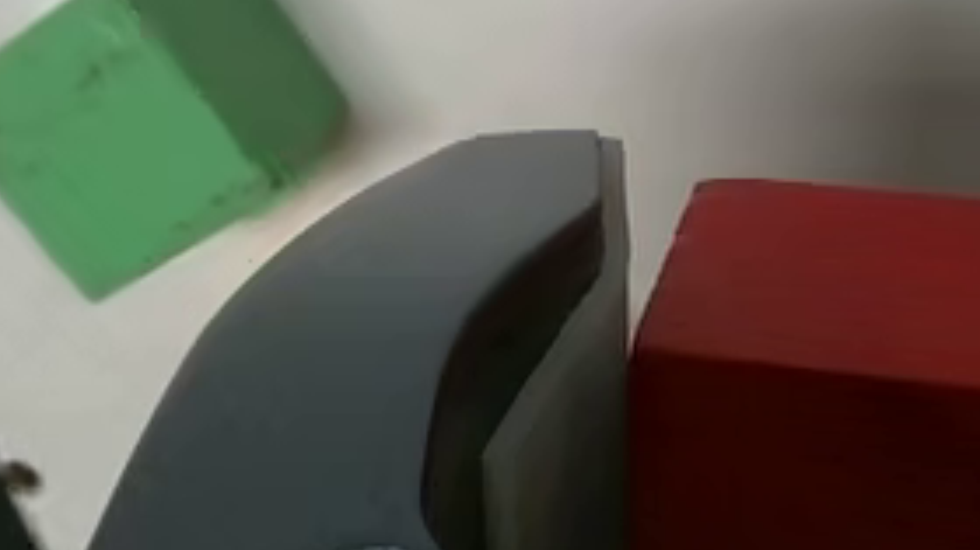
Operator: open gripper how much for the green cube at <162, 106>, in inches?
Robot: 2.2 in
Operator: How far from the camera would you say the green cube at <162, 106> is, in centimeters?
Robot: 21.4 cm
